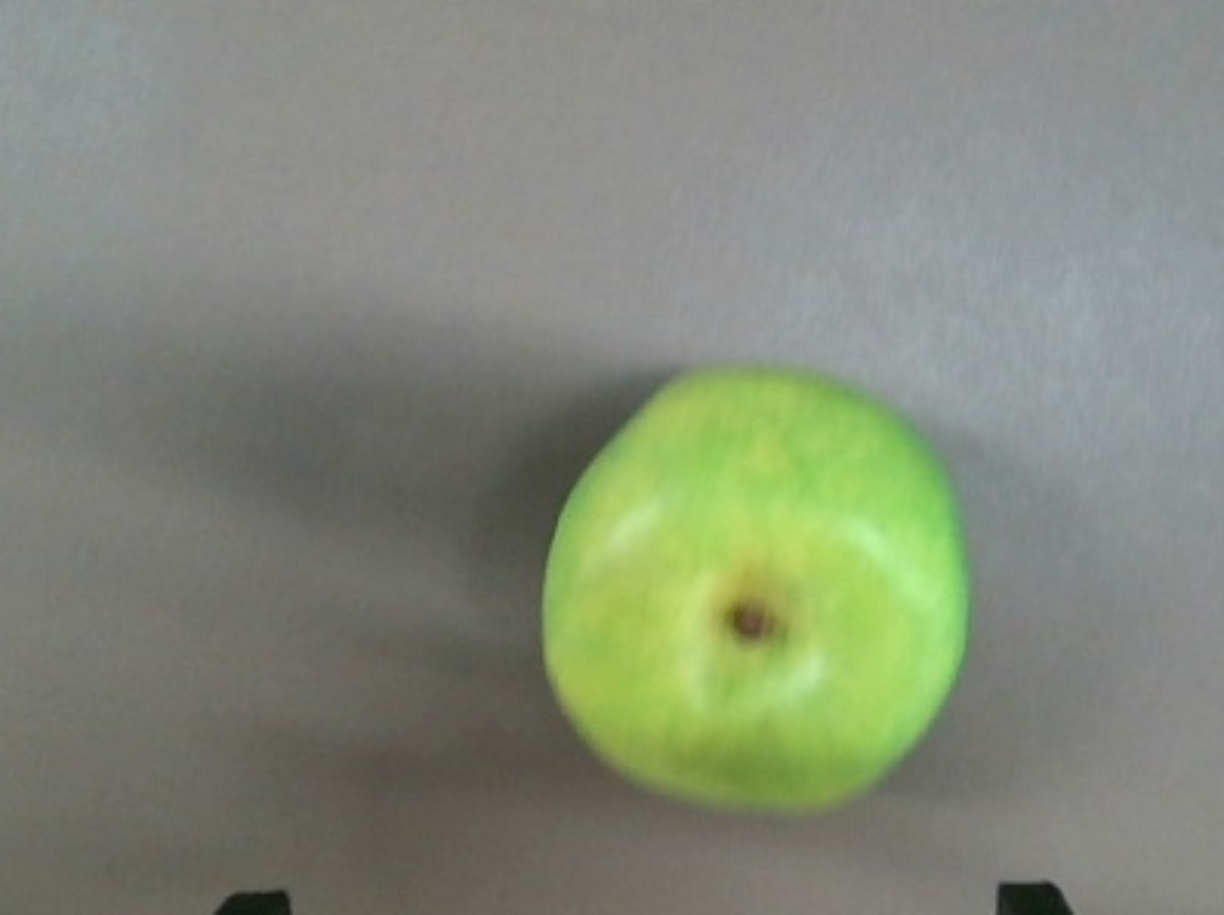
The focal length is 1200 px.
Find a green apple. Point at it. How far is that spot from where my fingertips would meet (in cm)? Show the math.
Where the fingertips would meet: pixel (647, 910), depth ≈ 16.4 cm
Green apple: pixel (756, 602), depth ≈ 19.8 cm
Forward = object depth - fingertip depth = 19.8 - 16.4 = 3.4 cm
Right of the fingertips ≈ 1.6 cm
Down from the fingertips ≈ -3.9 cm
Total distance = √(forward² + right² + down²) = √(3.4² + 1.6² + (-3.9)²) = 5.4 cm
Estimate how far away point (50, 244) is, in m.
0.260
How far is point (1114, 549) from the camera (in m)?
0.254
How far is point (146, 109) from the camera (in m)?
0.255
